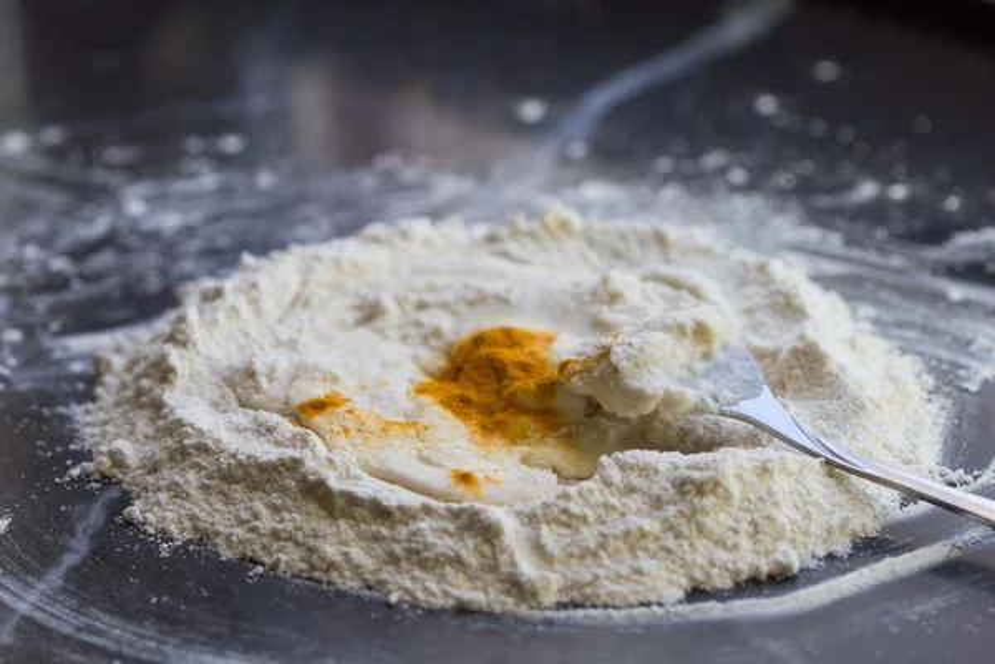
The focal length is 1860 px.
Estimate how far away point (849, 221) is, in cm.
72.9
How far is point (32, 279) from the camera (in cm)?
70.3
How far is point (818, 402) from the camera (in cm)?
56.3
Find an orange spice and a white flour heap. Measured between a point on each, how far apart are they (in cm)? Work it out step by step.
Orange spice: at (499, 384), depth ≈ 56.9 cm
White flour heap: at (518, 485), depth ≈ 52.8 cm
Difference across the image ≈ 2.8 cm
Depth difference = 56.9 − 52.8 = 4.1 cm
Distance = √(difference across the image² + depth difference²) = √(2.8² + 4.1²) = 5.0 cm
